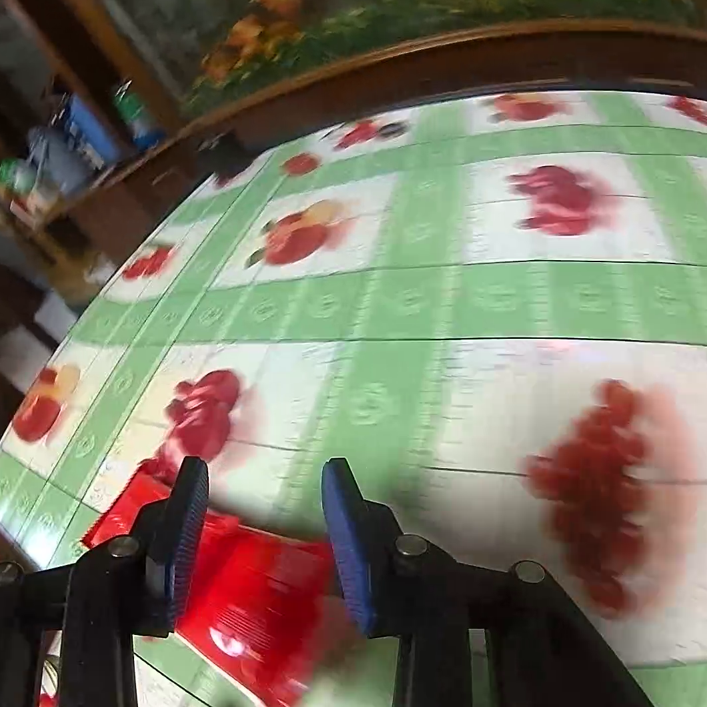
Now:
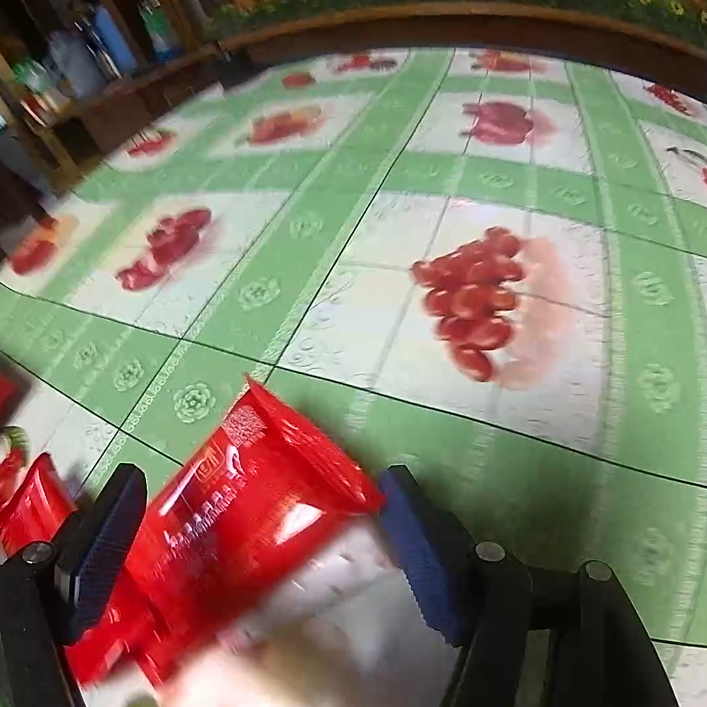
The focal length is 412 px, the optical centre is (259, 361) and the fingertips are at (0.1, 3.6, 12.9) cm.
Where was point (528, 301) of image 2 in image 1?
[657, 491]
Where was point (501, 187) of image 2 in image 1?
[594, 311]
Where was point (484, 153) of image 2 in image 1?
[557, 253]
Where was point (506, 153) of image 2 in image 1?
[581, 248]
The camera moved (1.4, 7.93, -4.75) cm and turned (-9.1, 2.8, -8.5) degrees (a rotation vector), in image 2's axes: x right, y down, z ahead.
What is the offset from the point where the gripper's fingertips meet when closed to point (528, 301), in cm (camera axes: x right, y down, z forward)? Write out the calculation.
Match in image 1: (657, 491)
Lens distortion: too large to triangulate
Estimated depth ≈ 15.3 cm
Right of the camera ≈ 11.9 cm
Down from the camera ≈ -2.7 cm
Offset = (right, down, depth) - fingertips = (11.9, -2.7, 15.3) - (0.1, 3.6, 12.9) = (11.8, -6.3, 2.4) cm
If I closed now, would that point be between the fingertips? no
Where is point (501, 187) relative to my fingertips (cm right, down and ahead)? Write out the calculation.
Match in image 1: (594, 311)
Lens distortion: too large to triangulate
Estimated depth ≈ 20.0 cm
Right of the camera ≈ 14.5 cm
Down from the camera ≈ -10.5 cm
Offset = (right, down, depth) - fingertips = (14.5, -10.5, 20.0) - (0.1, 3.6, 12.9) = (14.4, -14.1, 7.1) cm
If I closed now, would that point be between the fingertips? no
